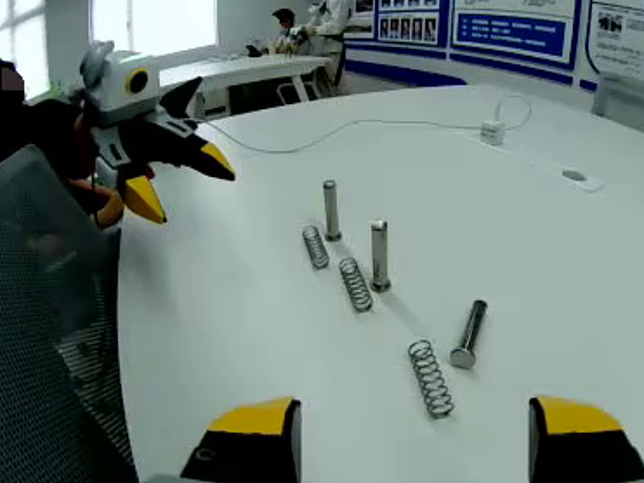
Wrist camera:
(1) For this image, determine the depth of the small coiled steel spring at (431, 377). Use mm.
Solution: 205
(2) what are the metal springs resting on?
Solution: the white table
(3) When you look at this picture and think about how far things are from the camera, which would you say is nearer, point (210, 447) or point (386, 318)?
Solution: point (210, 447)
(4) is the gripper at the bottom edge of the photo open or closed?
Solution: open
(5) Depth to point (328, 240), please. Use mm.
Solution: 358
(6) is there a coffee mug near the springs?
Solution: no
